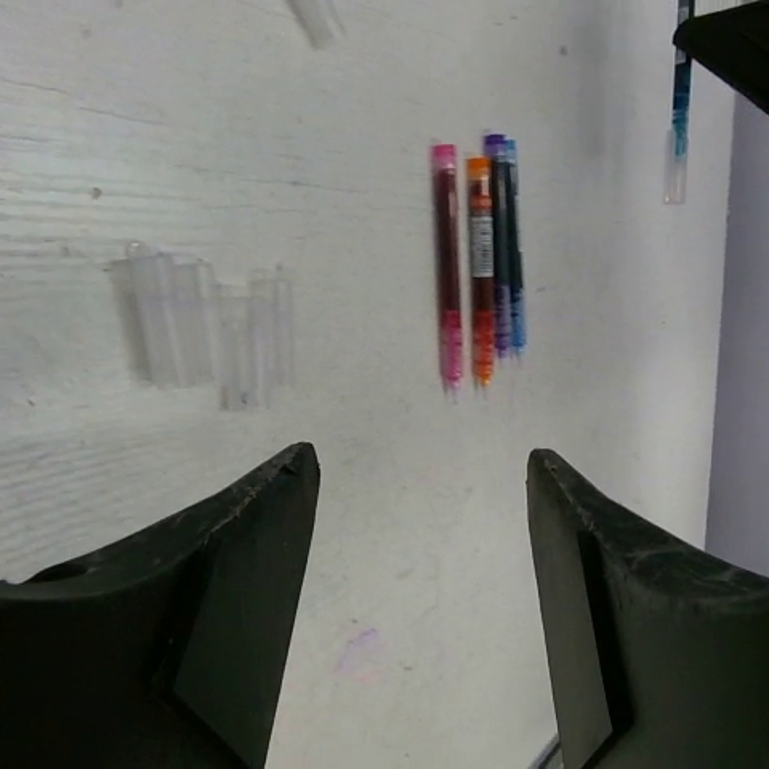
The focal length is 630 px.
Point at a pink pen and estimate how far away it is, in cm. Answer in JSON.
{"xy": [446, 185], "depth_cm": 29.2}
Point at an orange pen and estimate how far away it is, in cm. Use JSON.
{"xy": [481, 207], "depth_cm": 31.2}
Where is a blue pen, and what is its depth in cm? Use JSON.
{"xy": [510, 143], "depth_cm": 32.5}
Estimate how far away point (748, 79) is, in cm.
33.4
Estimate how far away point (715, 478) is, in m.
0.79
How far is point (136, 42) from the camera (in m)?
0.18
